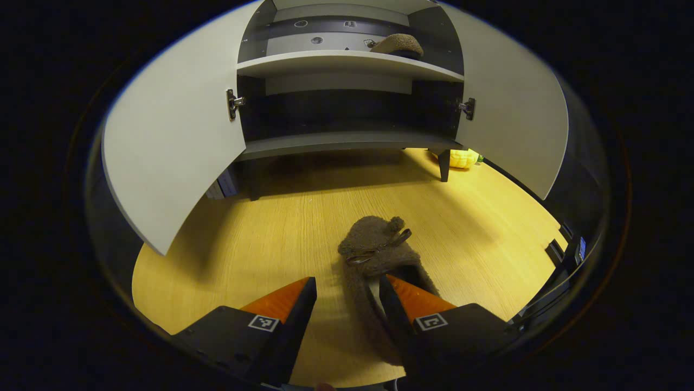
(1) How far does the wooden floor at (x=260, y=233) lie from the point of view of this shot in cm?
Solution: 27.4
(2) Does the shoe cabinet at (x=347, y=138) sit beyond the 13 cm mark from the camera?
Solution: yes
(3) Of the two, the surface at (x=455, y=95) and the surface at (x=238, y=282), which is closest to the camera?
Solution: surface at (x=238, y=282)
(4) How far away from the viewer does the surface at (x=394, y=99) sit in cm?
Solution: 49.6
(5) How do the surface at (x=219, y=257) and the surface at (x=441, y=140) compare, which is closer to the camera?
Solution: surface at (x=219, y=257)
